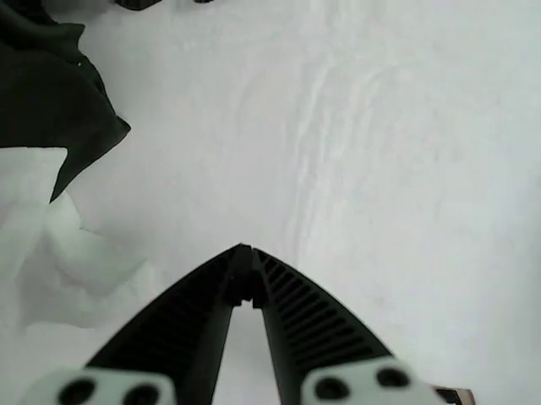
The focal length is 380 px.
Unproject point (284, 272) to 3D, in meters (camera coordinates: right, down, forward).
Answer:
(0.004, 0.021, 0.117)

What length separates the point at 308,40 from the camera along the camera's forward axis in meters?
0.177

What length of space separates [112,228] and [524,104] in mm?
225

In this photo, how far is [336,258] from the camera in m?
0.225

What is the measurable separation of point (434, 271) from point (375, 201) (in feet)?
0.199

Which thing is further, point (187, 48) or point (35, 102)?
point (187, 48)

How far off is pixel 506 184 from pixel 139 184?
7.78 inches

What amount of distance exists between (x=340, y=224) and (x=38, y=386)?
16.8cm

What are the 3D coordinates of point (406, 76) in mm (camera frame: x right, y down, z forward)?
(65, -61, 183)

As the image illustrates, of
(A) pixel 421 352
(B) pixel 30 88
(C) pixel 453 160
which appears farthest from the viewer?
(A) pixel 421 352

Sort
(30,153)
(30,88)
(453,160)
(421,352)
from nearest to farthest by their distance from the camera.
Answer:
(30,88)
(30,153)
(453,160)
(421,352)

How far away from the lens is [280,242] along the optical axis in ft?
0.722

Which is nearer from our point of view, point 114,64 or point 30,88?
point 30,88

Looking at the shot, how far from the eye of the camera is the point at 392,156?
200mm

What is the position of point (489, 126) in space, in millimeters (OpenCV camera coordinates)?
(110, -39, 193)

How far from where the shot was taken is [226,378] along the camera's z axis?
263mm

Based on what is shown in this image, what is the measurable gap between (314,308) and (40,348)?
23.2 centimetres

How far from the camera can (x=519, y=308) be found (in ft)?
0.786

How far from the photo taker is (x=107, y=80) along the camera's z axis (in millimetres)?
184

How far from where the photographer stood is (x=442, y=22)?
0.174 m

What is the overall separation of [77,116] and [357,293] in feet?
0.591

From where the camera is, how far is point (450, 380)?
26.5cm
